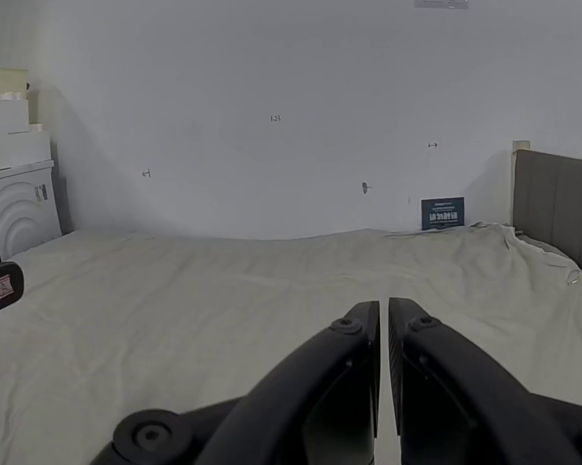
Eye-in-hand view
Query: Is the point at (449, 229) nearer the camera than the point at (356, 292) is? Yes or no?
Result: No
Query: Which is further off, the point at (194, 24) or the point at (519, 367)?
Result: point at (194, 24)
Query: Let me know the depth of the point at (547, 313). In cm, please. Leave out the unit.
Result: 49.9
Query: distance from camera to the point at (467, 64), in cm? Leave out the unit.
Result: 96.9
Query: From where this photo was taken, how far away is the point at (564, 114), in cm? Leave out the unit.
Result: 92.1
Query: The point at (449, 229) is how far from the point at (194, 24), in cm? Leave out the unit.
Result: 133.3
Query: Estimate the real-world distance between the point at (519, 367) and the point at (564, 114). In cm, please. Leave out the unit.
Result: 114.8
